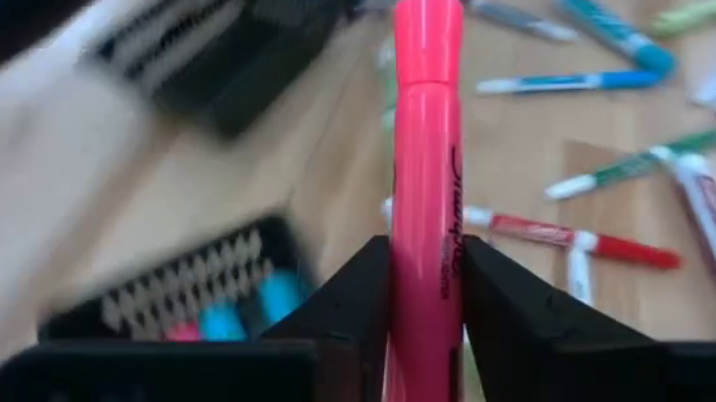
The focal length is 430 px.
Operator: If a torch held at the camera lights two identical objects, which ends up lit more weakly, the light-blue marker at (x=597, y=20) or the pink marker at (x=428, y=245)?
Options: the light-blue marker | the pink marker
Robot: the light-blue marker
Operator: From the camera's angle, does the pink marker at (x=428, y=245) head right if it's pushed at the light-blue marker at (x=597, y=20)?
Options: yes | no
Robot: yes
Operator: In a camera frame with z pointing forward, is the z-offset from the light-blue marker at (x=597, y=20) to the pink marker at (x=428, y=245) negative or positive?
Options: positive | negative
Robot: negative
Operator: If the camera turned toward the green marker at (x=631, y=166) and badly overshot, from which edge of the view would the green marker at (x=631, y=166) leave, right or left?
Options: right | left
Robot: left
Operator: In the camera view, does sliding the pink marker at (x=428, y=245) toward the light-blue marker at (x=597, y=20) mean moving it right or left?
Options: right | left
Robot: right
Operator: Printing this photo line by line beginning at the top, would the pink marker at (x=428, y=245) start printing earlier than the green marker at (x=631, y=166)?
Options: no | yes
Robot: no
